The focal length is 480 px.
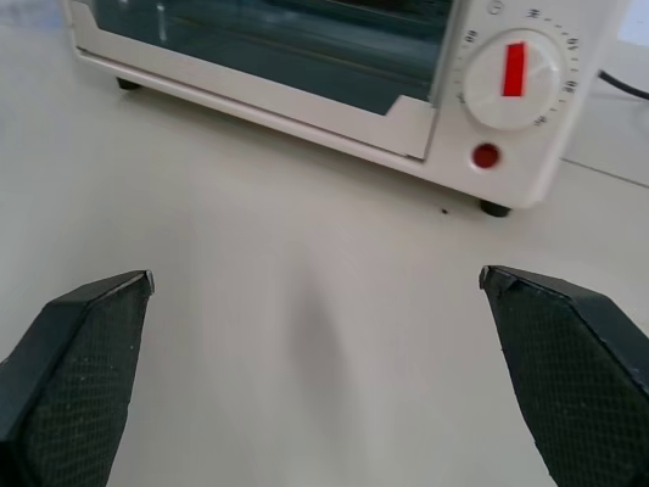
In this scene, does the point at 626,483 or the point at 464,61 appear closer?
the point at 626,483

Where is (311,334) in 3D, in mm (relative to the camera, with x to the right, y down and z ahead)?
(-6, 38, 201)

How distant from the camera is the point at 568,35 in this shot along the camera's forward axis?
0.698 feet

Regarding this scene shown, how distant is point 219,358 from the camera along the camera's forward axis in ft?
0.614

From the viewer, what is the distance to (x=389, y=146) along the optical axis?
263mm

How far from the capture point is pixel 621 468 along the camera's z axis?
0.063 meters

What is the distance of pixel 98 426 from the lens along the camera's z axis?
0.070 m

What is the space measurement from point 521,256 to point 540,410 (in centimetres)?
18.2

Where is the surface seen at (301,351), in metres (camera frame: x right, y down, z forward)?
(-0.010, 0.044, 0.194)

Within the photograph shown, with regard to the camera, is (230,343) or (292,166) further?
(292,166)

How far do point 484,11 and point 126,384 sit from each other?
0.213m

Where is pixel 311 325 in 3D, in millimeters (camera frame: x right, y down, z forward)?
(-6, 35, 204)

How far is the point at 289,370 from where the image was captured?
0.186 m

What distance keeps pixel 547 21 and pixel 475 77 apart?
35 mm

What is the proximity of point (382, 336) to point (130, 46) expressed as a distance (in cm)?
24.5

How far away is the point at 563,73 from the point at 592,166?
4.70 inches

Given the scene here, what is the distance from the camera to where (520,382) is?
89 mm

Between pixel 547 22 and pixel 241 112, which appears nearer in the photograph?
pixel 547 22

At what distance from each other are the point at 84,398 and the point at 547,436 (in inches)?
2.86

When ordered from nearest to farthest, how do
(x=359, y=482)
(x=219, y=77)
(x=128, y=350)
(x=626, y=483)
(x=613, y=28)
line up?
(x=626, y=483) → (x=128, y=350) → (x=359, y=482) → (x=613, y=28) → (x=219, y=77)

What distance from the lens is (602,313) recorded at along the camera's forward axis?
2.92 inches

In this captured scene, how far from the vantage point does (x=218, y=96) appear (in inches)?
11.65

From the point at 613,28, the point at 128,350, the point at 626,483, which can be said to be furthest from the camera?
the point at 613,28
